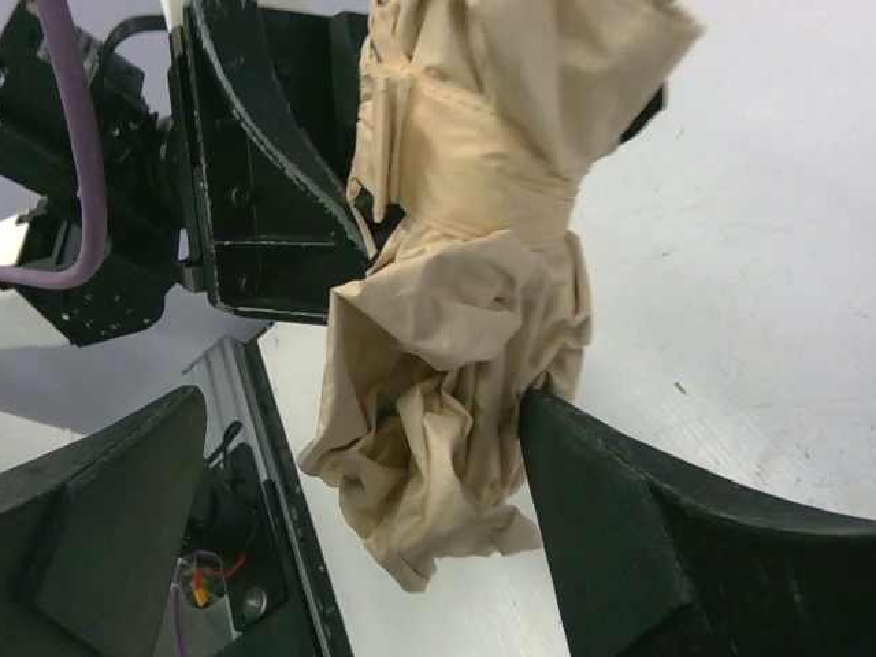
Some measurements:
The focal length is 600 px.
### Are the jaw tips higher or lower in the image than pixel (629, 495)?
Higher

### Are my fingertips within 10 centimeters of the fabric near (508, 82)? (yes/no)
Yes

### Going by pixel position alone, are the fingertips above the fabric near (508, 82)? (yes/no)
No

